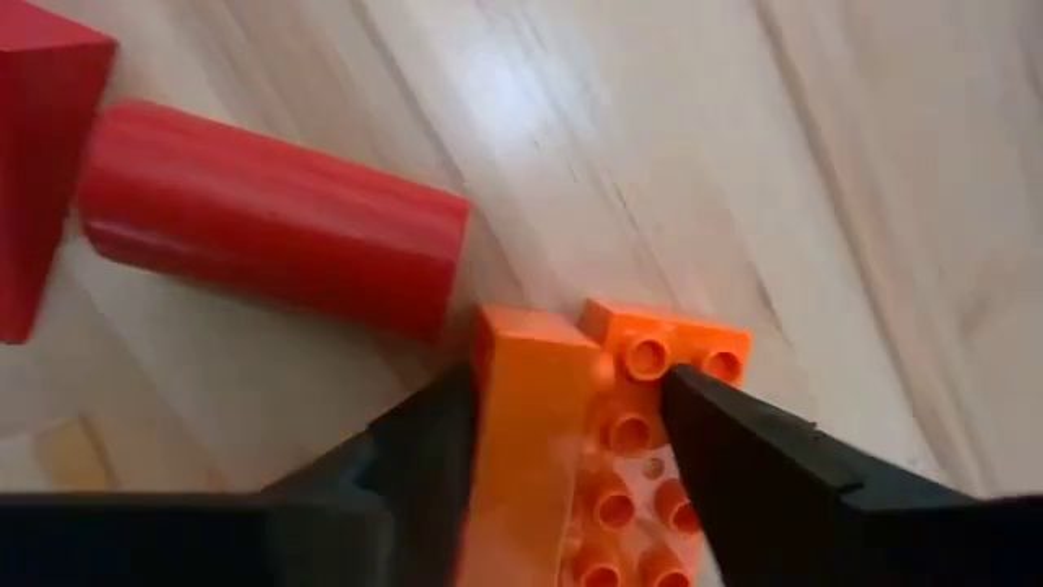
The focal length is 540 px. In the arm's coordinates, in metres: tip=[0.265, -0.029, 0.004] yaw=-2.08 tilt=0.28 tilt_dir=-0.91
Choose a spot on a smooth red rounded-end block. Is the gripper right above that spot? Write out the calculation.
Smooth red rounded-end block: at (219, 206)
Going straight down, the gripper lands at: (584, 390)
Gap right in the image: about -0.060 m
Gap up in the image: about 0.035 m
Image right, in the arm's axes = (cos(yaw), sin(yaw)) = (cos(-2.08), sin(-2.08)) = (-0.487, -0.873)
Image up, in the arm's axes = (-sin(yaw), cos(yaw)) = (0.873, -0.487)
Move = gap right * image right + gap up * image up = -0.060 * (-0.487, -0.873) + 0.035 * (0.873, -0.487) = (0.060, 0.035) m
New position = tip + move = (0.265, -0.029) + (0.060, 0.035) = (0.325, 0.006) m
Distance to move = sqrt(0.060^2 + 0.035^2) = 0.069 m
Lined up (within 0.02 m)? 0.069 >= 0.02, so no
